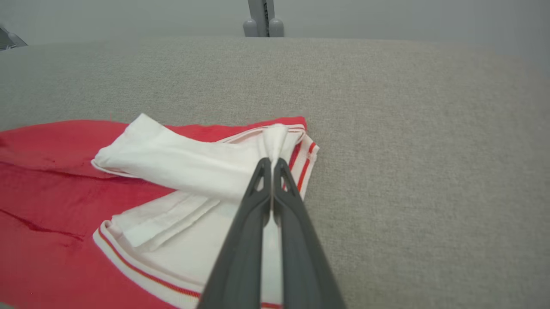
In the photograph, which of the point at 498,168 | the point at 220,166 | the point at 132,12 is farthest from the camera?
the point at 132,12

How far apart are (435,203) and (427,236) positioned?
0.093ft

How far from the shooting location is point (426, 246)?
0.488ft

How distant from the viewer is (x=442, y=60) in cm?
24.9

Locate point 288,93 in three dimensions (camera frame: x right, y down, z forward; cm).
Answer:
(1.7, -6.4, 23.1)

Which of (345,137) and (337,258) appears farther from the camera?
(345,137)

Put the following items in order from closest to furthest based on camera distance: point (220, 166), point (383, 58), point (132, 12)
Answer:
point (220, 166), point (383, 58), point (132, 12)

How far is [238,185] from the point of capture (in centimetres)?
13.7

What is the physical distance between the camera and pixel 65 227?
168 mm

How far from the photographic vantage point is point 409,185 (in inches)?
6.71

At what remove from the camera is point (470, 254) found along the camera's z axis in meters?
0.14

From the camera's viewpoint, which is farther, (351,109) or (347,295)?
(351,109)

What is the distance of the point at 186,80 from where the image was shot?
25.8cm

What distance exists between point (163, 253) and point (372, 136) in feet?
0.65

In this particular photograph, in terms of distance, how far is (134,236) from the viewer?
149mm

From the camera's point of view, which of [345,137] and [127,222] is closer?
[127,222]

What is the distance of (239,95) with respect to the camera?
0.24 metres

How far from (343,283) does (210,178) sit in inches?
4.55

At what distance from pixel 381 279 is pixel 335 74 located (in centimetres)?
20.8

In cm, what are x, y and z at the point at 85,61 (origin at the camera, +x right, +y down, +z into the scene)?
(-29.4, -14.1, 31.7)

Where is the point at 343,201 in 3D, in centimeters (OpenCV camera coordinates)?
(5.6, 4.0, 16.8)

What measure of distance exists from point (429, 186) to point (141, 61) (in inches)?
14.81

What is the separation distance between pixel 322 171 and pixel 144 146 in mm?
139
